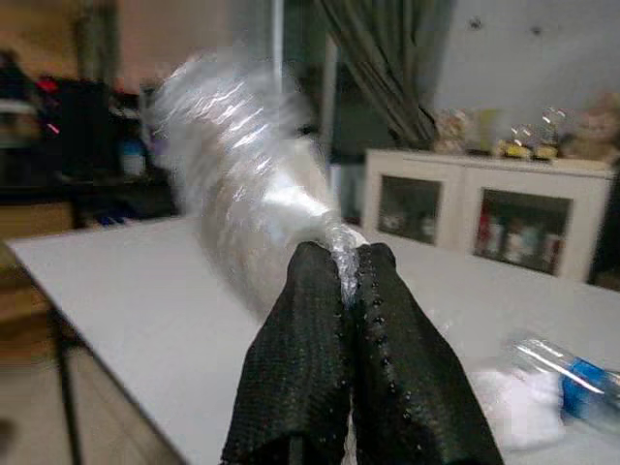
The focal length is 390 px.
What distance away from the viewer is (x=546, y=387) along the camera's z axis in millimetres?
348

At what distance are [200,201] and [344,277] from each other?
0.075 m

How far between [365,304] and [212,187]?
0.080 m

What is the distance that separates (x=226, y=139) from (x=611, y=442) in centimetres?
39.6

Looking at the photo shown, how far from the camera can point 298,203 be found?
0.108 m

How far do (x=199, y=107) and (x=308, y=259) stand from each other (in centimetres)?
8.0

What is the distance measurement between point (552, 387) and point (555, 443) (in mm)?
48

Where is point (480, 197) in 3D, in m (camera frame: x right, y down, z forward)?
(0.514, -0.091, 1.163)

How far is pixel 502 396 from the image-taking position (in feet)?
1.133

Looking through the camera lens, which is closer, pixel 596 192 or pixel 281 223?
pixel 281 223

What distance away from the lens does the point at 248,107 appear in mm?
130

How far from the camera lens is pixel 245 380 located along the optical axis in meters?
0.062

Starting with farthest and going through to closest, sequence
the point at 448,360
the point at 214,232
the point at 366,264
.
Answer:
the point at 214,232 → the point at 366,264 → the point at 448,360

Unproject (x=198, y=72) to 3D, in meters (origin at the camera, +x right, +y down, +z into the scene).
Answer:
(-0.039, -0.055, 0.139)

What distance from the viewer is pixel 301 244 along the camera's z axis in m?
0.099

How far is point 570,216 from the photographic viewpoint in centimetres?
102.1

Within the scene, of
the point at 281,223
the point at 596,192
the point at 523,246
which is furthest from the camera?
the point at 523,246

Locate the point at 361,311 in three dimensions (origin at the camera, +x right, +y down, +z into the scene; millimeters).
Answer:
(10, 15, 70)

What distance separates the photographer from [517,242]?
116.1 cm

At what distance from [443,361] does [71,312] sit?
56.5 centimetres

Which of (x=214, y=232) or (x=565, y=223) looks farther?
(x=565, y=223)

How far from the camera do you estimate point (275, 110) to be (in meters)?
0.128

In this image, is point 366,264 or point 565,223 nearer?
point 366,264
